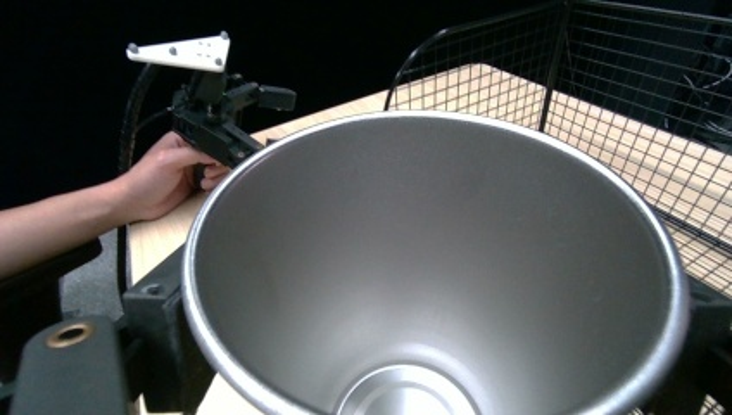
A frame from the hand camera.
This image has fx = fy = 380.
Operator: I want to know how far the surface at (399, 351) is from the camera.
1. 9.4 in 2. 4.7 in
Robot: 2
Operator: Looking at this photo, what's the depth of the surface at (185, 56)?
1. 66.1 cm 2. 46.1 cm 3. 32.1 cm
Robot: 3
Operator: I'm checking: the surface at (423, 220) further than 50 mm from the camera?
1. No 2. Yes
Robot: 2
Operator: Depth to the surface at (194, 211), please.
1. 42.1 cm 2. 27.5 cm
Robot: 1
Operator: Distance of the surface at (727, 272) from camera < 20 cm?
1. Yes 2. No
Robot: 2
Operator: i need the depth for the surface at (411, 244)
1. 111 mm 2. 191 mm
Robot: 1
